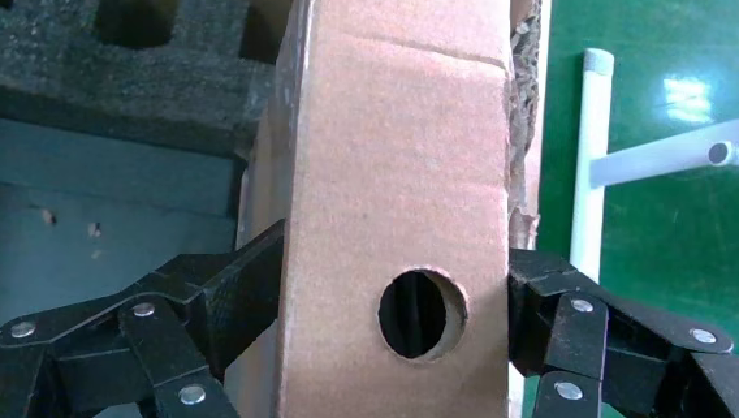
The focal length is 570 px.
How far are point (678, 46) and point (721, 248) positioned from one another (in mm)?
482

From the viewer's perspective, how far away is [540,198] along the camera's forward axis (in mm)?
1240

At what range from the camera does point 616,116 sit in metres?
1.289

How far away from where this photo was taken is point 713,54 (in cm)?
138.3

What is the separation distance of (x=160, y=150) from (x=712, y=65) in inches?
55.91

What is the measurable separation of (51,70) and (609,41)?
1.265 metres

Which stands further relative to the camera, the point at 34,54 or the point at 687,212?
the point at 687,212

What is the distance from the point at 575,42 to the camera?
1273mm

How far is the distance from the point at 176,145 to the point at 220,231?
2.60 inches

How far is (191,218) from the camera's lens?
38.7cm

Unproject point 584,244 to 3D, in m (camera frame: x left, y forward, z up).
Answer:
(-0.455, 1.223, -0.075)

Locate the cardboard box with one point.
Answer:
(393, 240)

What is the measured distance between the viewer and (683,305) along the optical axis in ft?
4.295

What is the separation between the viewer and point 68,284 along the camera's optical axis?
367 mm

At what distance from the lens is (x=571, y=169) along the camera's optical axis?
4.122 feet

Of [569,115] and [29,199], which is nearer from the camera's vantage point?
[29,199]

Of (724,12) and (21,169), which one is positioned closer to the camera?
(21,169)

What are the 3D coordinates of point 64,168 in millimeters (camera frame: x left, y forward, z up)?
(198, 358, 26)
